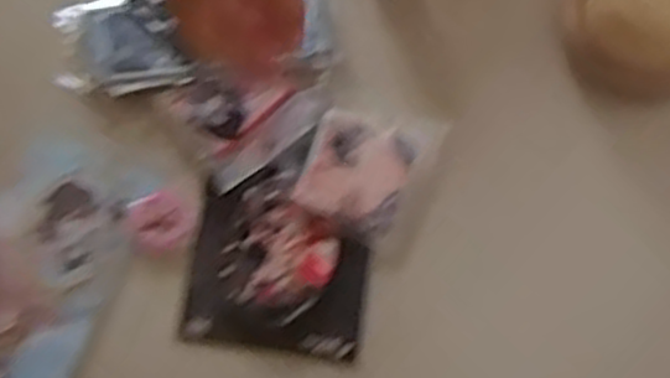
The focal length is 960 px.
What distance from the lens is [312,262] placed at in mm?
531

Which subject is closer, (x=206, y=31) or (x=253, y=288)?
(x=206, y=31)

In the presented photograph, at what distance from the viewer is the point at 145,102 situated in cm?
54.0

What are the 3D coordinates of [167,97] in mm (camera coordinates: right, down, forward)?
(-95, -52, 540)

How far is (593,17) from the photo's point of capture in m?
0.54

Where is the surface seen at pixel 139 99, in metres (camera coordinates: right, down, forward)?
(-0.111, -0.050, 0.539)

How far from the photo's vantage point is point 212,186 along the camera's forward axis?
546 millimetres

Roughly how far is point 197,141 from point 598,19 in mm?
236

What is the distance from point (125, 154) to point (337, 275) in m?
0.14

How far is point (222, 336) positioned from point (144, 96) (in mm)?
141

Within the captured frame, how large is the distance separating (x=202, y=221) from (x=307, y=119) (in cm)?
8.2

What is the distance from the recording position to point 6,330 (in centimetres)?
51.2

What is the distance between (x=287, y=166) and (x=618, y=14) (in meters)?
0.20

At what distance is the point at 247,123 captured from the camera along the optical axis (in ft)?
1.77

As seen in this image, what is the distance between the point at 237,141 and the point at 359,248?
0.09 meters

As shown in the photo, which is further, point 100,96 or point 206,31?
point 100,96

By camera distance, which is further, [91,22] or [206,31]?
[91,22]

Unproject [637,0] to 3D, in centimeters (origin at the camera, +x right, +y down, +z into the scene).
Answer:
(16.7, -10.4, 53.3)

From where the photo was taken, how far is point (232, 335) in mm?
526

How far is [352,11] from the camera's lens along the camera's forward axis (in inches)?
22.14

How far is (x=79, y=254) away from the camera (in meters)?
0.53
